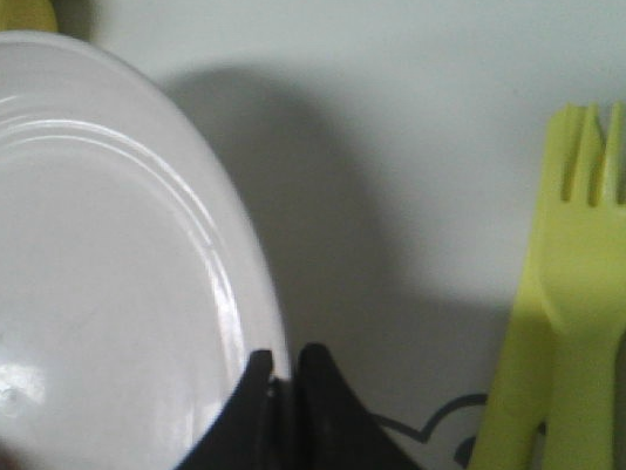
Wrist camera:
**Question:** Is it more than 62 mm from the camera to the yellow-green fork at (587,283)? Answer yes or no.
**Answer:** yes

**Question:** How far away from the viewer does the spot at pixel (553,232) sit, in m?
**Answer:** Estimated at 0.145 m.

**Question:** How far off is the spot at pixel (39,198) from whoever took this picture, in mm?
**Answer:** 163 mm from the camera.

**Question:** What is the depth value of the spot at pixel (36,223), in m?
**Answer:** 0.162 m, roughly.

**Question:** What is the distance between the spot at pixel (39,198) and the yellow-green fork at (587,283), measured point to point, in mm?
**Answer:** I'd say 146 mm.

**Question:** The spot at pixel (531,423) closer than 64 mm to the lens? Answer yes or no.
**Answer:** no

